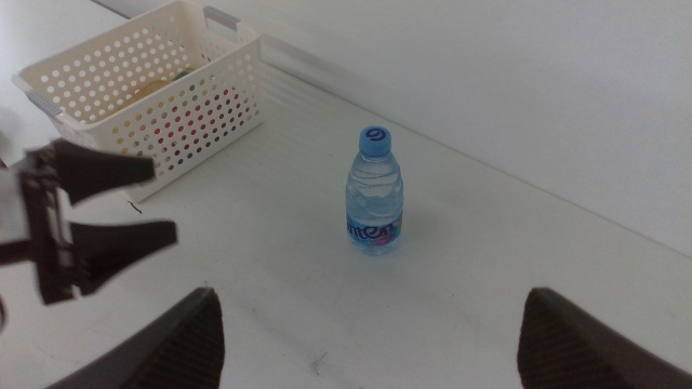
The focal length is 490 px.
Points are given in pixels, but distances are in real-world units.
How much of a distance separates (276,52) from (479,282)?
0.518 metres

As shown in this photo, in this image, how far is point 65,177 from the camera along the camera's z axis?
37.3cm

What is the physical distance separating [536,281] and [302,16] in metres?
0.499

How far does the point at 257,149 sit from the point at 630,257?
19.71 inches

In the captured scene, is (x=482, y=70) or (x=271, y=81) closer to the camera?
(x=482, y=70)

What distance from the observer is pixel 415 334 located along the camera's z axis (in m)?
0.510

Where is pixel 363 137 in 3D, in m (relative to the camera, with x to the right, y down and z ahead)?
(0.025, -0.058, 0.477)

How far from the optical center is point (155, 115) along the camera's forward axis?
22.39 inches

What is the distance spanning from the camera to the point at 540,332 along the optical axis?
4.20 inches

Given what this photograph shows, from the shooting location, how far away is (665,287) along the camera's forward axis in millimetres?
545

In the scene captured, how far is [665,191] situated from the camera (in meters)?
0.547

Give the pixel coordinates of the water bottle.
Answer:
[375, 197]

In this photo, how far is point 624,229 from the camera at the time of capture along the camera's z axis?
1.981 ft

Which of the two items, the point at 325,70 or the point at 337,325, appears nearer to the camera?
the point at 337,325

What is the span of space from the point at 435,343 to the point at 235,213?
29.4 centimetres

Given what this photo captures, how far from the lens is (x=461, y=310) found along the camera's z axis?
529mm

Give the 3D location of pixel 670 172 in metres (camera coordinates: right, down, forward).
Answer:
(0.359, -0.026, 0.530)

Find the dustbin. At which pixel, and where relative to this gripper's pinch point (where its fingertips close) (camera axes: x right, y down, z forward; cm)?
[225, 67], offset (-15.1, -19.7, 50.4)

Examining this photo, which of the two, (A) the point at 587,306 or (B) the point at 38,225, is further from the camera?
(A) the point at 587,306
